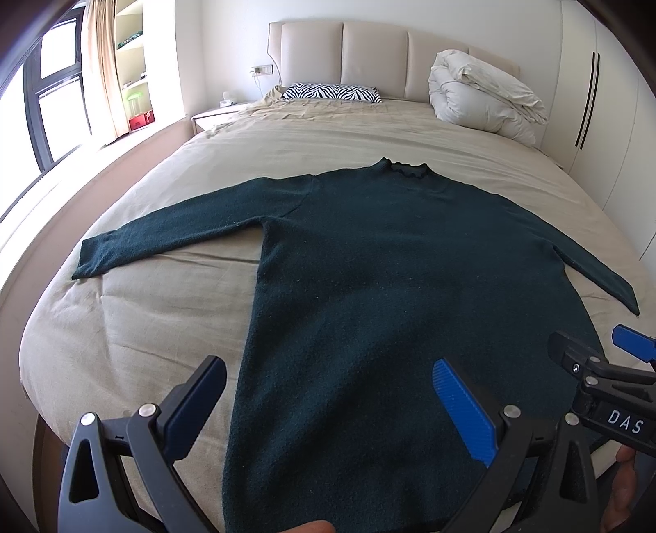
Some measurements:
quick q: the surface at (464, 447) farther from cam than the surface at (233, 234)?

no

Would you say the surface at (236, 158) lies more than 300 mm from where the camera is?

yes

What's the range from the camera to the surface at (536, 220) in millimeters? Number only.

373

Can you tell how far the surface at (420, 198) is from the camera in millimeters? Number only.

383

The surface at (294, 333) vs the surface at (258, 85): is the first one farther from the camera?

no

